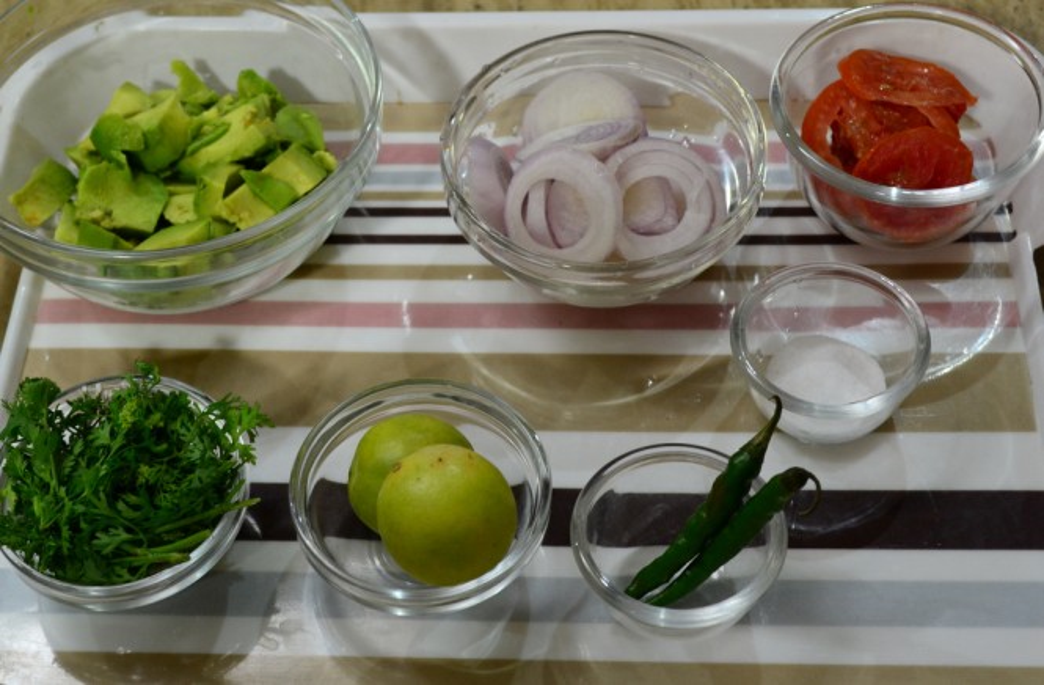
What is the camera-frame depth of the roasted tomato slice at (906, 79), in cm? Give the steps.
Edges: (839, 76), (975, 97)
Physical span parallel to the image plane ≈ 5.5 cm
Span in pixels = √((975 − 839)² + (97 − 76)²) = 138 px
Focal length ≈ 1730 px
Depth = focal length × physical span / span in pixels = 1730 × 5.5 / 138 = 68.9 cm
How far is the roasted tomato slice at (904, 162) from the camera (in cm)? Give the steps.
Edges: (850, 172), (973, 172)
Physical span parallel to the image plane ≈ 4.7 cm
Span in pixels = 973 − 850 = 123 px
Depth = focal length × physical span / span in pixels = 1730 × 4.7 / 123 = 66.1 cm
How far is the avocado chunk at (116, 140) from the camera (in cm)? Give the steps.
Edges: (100, 116), (141, 150)
Physical span parallel to the image plane ≈ 2.1 cm
Span in pixels = √((141 − 100)² + (150 − 116)²) = 53 px
Depth = focal length × physical span / span in pixels = 1730 × 2.1 / 53 = 68.5 cm
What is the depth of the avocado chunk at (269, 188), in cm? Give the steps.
Edges: (245, 169), (290, 205)
Physical span parallel to the image plane ≈ 2.2 cm
Span in pixels = √((290 − 245)² + (205 − 169)²) = 58 px
Depth = focal length × physical span / span in pixels = 1730 × 2.2 / 58 = 65.6 cm
